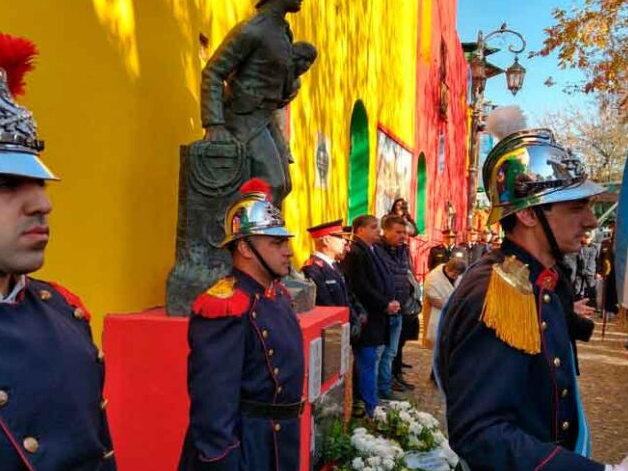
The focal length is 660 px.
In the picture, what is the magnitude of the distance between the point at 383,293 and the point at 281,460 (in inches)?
140

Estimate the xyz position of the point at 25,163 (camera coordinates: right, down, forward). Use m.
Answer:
(-0.62, -0.16, 1.41)

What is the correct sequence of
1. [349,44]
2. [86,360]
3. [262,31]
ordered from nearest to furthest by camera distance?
[86,360]
[262,31]
[349,44]

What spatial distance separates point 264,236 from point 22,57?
158 cm

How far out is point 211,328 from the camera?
9.04 ft

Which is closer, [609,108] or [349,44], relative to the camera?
[349,44]

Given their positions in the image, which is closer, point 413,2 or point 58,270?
point 58,270

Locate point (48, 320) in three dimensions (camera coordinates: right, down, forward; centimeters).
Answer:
(-63, 20, 156)

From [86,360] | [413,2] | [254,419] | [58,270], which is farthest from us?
[413,2]

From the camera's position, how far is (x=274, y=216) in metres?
3.16

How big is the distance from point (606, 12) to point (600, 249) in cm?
830

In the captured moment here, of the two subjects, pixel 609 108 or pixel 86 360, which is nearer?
pixel 86 360

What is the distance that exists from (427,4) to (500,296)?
54.5 ft

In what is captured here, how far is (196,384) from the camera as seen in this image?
2.72m

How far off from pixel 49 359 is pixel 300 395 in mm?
1702

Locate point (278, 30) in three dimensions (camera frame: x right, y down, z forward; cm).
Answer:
(-22, -129, 419)

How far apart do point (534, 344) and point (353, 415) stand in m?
4.22

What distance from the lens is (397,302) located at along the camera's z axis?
639 centimetres

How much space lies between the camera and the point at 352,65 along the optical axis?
34.5 feet

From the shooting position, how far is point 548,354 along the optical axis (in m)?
1.91

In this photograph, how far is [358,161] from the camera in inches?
459

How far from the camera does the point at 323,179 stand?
29.6ft

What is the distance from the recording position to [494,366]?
72.4 inches
